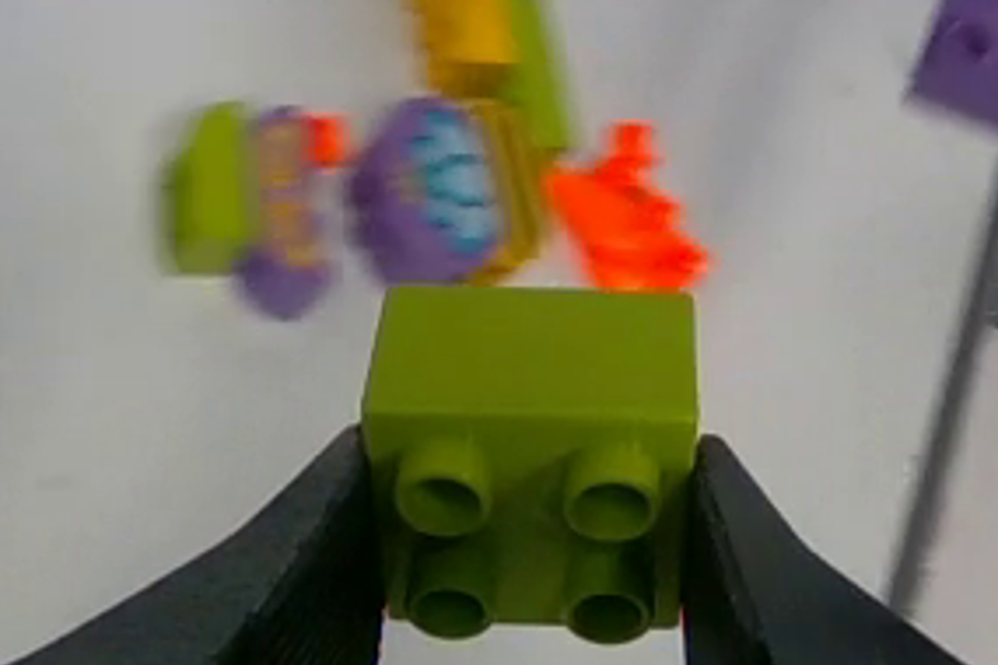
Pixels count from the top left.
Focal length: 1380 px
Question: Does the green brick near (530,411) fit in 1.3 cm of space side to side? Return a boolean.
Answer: false

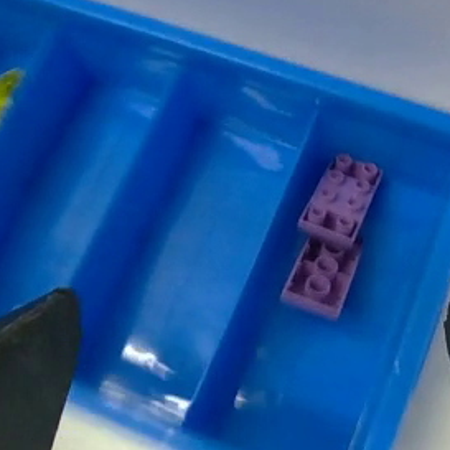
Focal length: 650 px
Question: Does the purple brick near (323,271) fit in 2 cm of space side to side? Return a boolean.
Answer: false

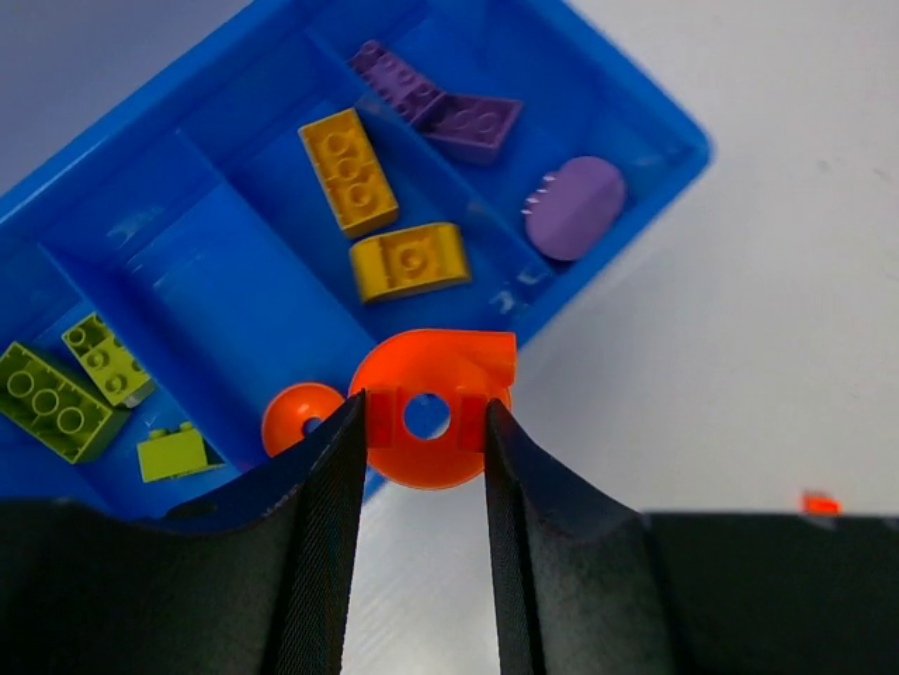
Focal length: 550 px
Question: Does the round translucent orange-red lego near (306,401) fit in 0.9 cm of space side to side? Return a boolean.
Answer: false

